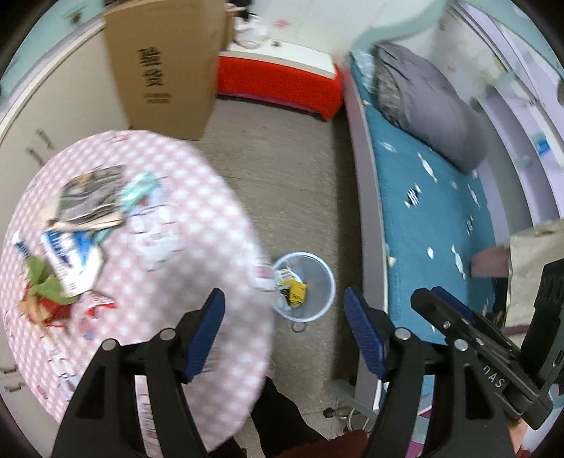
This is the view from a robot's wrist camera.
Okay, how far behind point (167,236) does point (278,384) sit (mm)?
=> Roughly 591 mm.
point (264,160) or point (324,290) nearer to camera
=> The nearer one is point (324,290).
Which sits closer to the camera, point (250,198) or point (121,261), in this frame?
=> Point (121,261), it seems.
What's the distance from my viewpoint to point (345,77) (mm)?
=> It's roughly 1103 mm from the lens.
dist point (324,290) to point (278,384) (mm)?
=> 519 mm
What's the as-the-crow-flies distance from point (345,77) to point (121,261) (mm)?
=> Close to 1521 mm.
